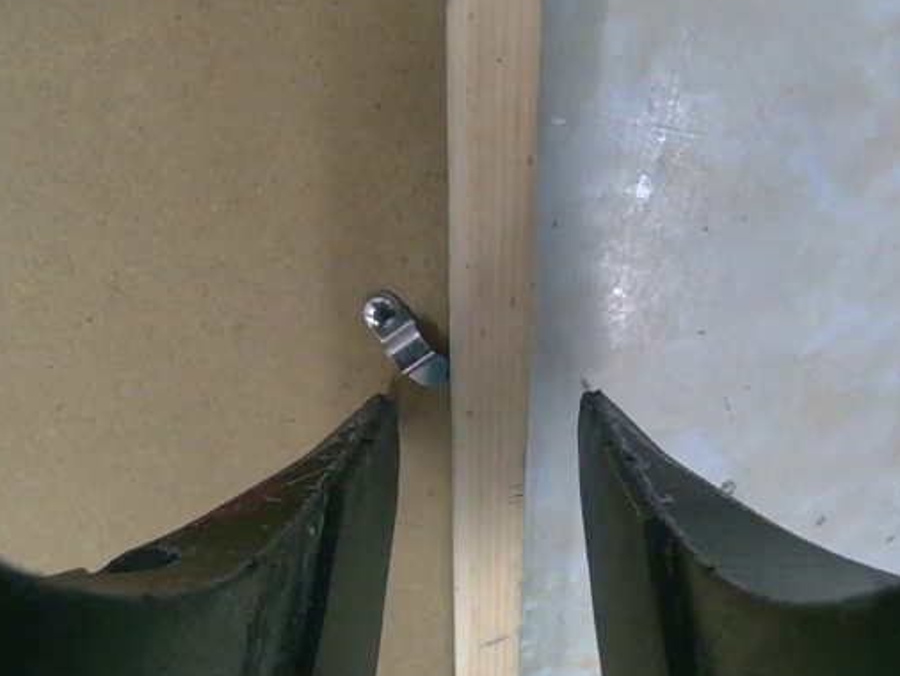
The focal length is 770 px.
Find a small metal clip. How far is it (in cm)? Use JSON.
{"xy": [422, 363], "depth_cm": 15.3}
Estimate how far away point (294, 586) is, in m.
0.071
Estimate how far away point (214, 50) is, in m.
0.130
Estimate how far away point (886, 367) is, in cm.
16.6
